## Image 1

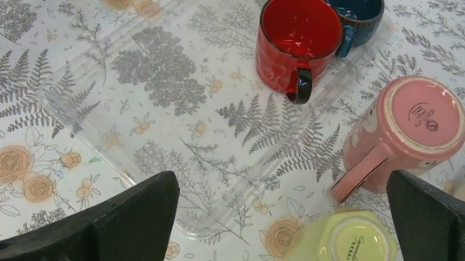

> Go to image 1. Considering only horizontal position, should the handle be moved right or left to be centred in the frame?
left
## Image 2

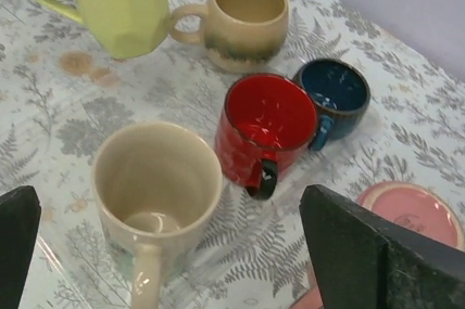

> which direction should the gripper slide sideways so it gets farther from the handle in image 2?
right
